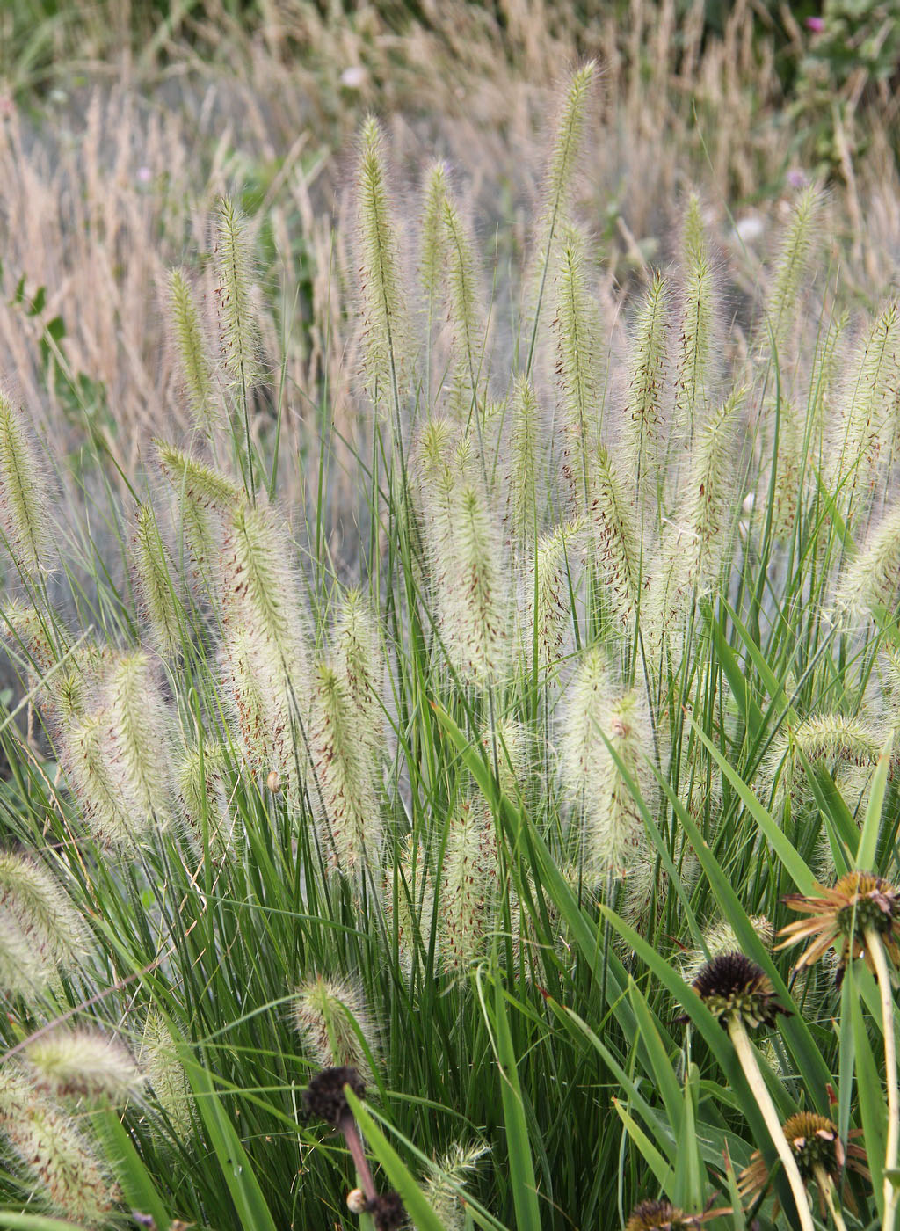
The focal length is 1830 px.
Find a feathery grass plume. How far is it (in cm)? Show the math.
Position in the image: (561, 181)
Edge pixels: (526, 373), (583, 65)
Size in pixels = sqrt((583 - 526)^2 + (373 - 65)^2) = 313 px
Actual size ≈ 17.6 cm
Distance = focal length * actual size / size in pixels = 1830 * 17.6 / 313 = 102.9 cm
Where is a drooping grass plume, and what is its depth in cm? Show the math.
Position in the image: (378, 277)
Edge pixels: (368, 120), (398, 433)
Size in pixels = sqrt((398 - 368)^2 + (433 - 120)^2) = 314 px
Actual size ≈ 16.5 cm
Distance = focal length * actual size / size in pixels = 1830 * 16.5 / 314 = 96.2 cm
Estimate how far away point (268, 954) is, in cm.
91.0
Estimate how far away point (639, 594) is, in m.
0.863
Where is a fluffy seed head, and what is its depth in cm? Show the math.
Position in the image: (192, 353)
Edge pixels: (175, 270), (208, 434)
Size in pixels = sqrt((208 - 175)^2 + (434 - 270)^2) = 167 px
Actual size ≈ 8.9 cm
Distance = focal length * actual size / size in pixels = 1830 * 8.9 / 167 = 97.5 cm
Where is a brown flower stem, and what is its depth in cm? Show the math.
Position in the image: (357, 1154)
Edge pixels: (344, 1116), (372, 1200)
Size in pixels = sqrt((372 - 344)^2 + (1200 - 1116)^2) = 89 px
Actual size ≈ 3.4 cm
Distance = focal length * actual size / size in pixels = 1830 * 3.4 / 89 = 69.9 cm
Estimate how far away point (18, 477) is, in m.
0.899
